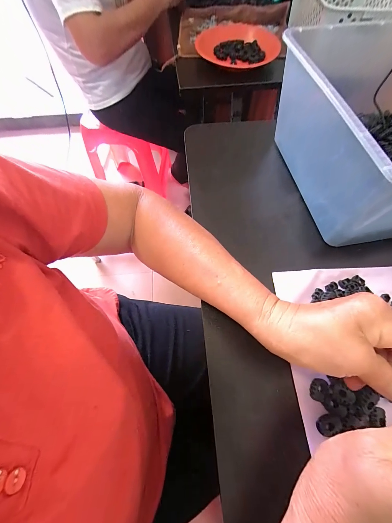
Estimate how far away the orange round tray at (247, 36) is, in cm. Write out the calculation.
Edges: (195, 46), (281, 46)
Physical size ≈ 21.4 cm
Size in the image = 281 − 195 = 86 px
Focal length ≈ 220 px
Distance from the camera = focal length × physical size ÷ size in the image = 220 × 21.4 ÷ 86 = 54.7 cm
